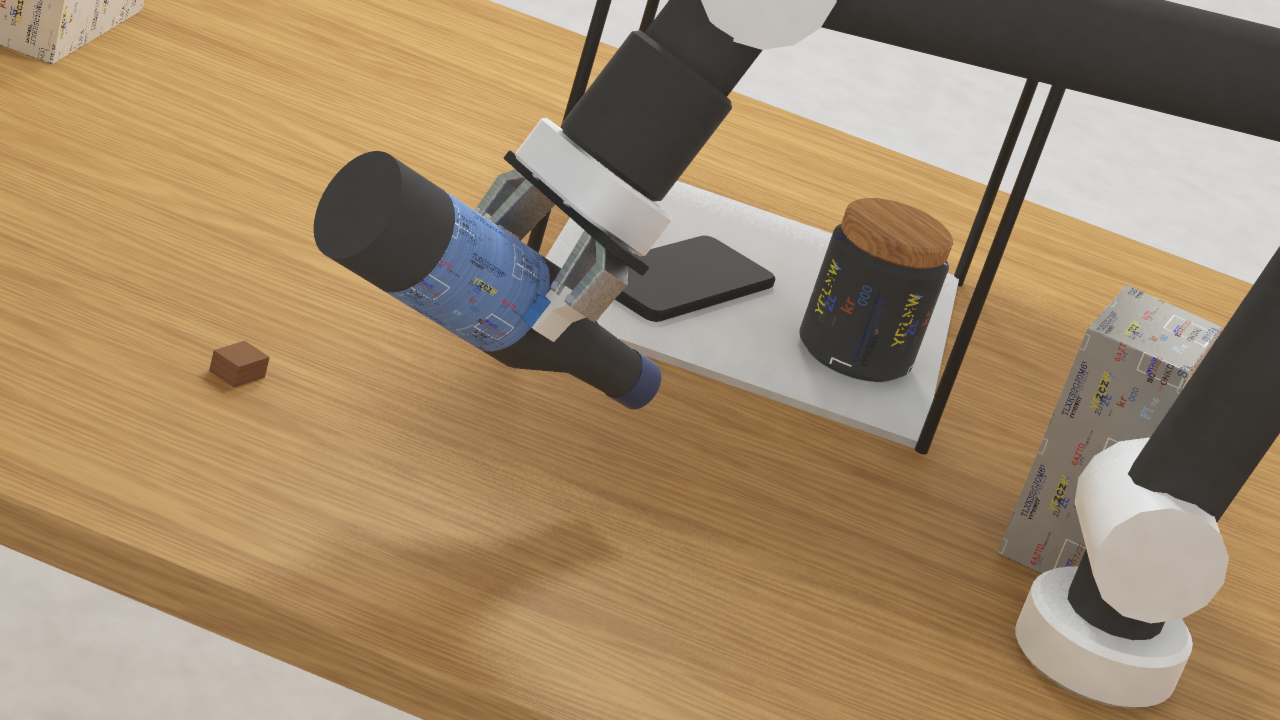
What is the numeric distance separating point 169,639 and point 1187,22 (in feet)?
4.562

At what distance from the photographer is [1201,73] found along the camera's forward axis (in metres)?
1.287

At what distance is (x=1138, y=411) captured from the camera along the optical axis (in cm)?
146.6

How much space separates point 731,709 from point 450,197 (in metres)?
0.298

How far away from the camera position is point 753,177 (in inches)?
76.74

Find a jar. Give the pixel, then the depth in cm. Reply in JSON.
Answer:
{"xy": [876, 290], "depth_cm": 164.2}

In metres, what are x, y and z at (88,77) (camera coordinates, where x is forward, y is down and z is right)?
(1.773, -0.196, -0.382)

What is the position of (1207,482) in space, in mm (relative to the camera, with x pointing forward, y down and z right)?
(1366, 65, 303)

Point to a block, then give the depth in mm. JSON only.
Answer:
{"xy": [239, 364], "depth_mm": 1451}

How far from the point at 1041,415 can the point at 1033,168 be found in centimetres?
24.5

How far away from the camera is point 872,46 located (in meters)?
4.503

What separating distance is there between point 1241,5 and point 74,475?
4453 mm

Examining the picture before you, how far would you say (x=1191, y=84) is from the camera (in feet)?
4.232

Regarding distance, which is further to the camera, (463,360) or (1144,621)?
(463,360)

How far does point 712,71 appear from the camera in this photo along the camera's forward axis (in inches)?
51.97

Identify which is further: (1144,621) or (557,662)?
(1144,621)

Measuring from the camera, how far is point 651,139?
1.316 m

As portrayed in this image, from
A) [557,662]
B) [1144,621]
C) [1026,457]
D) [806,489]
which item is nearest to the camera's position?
[557,662]

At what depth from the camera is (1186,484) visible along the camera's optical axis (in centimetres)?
136.8
